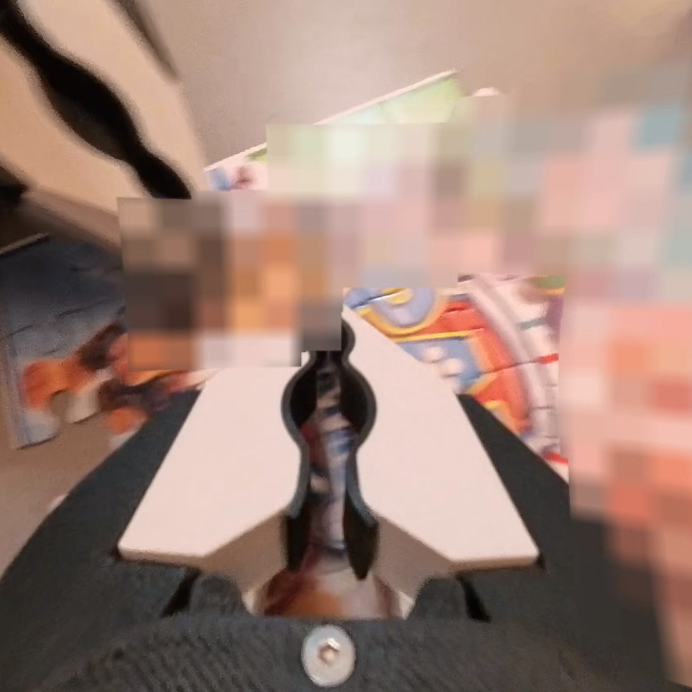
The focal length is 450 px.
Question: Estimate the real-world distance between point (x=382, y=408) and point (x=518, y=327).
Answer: 8.0 centimeters

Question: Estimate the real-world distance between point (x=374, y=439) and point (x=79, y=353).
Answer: 13.0 centimeters

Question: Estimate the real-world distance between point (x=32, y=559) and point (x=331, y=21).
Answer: 21.5 centimeters

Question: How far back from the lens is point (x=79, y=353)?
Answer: 16.0 centimeters

